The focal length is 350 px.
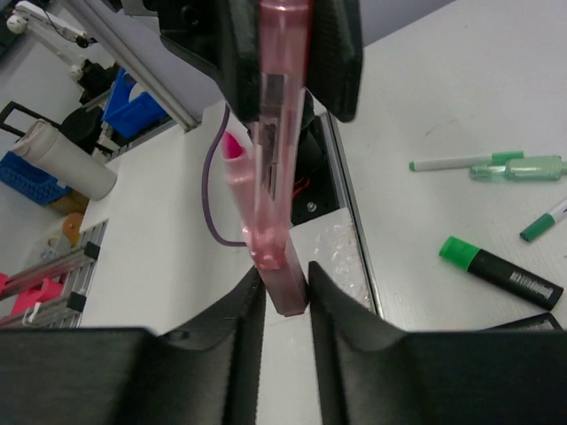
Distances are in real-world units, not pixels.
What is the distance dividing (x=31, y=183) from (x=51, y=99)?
2.463 feet

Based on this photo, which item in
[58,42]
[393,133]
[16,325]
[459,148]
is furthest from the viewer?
[58,42]

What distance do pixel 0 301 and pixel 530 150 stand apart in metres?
1.03

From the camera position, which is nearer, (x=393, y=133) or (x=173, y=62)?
(x=393, y=133)

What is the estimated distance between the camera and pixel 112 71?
1331mm

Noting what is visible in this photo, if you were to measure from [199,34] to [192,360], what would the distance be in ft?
0.33

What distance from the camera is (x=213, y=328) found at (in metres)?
0.08

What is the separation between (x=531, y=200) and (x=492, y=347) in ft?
1.29

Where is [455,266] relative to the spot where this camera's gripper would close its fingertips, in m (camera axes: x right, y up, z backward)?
(0.170, -0.032, -0.205)

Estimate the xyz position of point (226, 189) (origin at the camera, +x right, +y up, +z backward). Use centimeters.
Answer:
(-10.9, 4.8, -59.4)

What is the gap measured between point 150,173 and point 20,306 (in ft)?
1.25

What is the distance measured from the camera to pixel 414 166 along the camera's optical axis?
1.421ft

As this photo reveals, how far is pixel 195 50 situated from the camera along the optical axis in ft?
0.33

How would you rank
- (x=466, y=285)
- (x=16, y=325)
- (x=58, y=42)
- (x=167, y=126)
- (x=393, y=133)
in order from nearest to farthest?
(x=466, y=285)
(x=393, y=133)
(x=16, y=325)
(x=167, y=126)
(x=58, y=42)

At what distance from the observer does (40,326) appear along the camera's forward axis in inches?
24.88

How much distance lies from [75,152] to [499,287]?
79.1 cm

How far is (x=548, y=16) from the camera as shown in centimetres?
46.6

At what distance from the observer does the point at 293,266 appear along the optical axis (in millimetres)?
115

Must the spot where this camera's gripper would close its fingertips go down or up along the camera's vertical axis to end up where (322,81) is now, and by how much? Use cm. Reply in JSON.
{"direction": "up", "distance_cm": 4.5}

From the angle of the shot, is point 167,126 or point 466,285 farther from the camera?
point 167,126

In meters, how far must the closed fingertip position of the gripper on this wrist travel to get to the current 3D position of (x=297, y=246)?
0.31

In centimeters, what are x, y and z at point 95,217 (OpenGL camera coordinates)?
(-43.4, 0.1, -76.8)

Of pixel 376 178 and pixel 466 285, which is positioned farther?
pixel 376 178

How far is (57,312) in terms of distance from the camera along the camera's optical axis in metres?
0.61

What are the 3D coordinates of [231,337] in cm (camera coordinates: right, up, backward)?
(-1.2, -2.5, -7.1)

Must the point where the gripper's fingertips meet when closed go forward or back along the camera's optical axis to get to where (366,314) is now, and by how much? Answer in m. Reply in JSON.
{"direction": "back", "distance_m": 0.062}

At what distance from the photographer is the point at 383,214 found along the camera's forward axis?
1.403 ft
